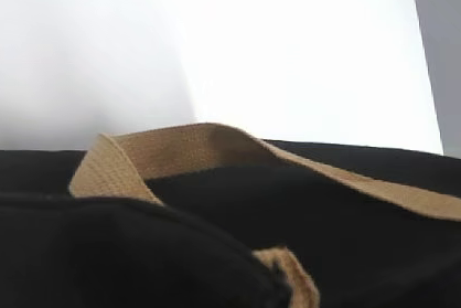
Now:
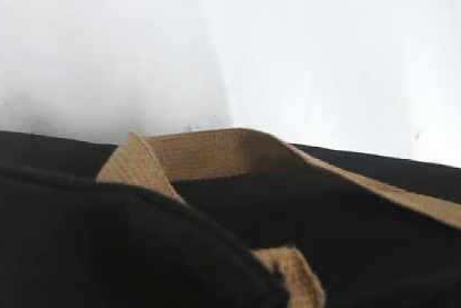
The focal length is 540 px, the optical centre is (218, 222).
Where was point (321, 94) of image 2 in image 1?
[259, 122]
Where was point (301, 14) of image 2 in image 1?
[234, 41]
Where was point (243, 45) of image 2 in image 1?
[172, 75]
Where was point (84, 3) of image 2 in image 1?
out of view
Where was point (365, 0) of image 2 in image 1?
[301, 25]
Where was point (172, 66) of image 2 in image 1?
[94, 99]
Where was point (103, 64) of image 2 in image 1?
[12, 99]
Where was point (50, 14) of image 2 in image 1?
out of view
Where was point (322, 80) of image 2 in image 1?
[260, 107]
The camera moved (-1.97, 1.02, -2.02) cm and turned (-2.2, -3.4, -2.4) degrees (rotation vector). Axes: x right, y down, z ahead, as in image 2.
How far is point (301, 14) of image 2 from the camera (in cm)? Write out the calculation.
Same point in image 1: (234, 41)
Lens distortion: small
Without the rotation = (234, 41) rotated by (2.2, 3.4, 2.4) degrees = (275, 18)
Shift in x = 275 - 301 = -26 px
Pixels from centre = 275 - 218 = 57 px
Depth = (focal length * move right - pixels from centre * move ahead) / shift = (540 * (-1.97) - 57 * (-2.02)) / (-26) = (-1063.8 - (-115.14)) / (-26) = -948.66 / (-26) = 36.5 cm
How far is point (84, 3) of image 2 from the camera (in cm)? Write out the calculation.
Same point in image 1: out of view, so can't triangulate
Estimated depth ~ 27.7 cm
